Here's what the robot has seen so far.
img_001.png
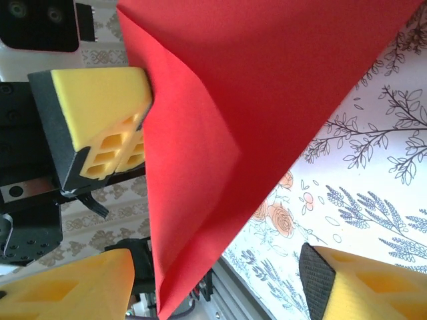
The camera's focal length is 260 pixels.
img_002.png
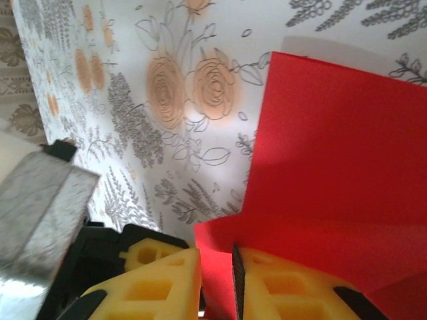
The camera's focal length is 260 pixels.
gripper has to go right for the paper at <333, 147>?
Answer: Yes.
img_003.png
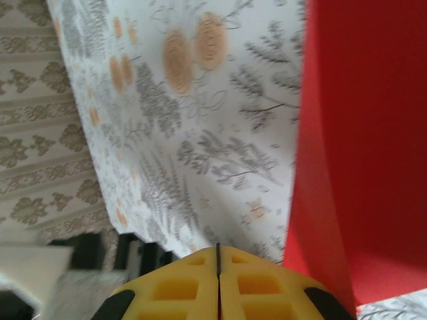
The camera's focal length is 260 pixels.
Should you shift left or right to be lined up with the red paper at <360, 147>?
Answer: Right.
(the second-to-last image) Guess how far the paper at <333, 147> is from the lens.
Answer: 6.9cm.
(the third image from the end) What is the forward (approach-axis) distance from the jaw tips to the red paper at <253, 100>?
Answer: 0.9cm.
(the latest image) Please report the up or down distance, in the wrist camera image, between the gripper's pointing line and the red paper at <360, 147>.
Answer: Up by 3.9cm.
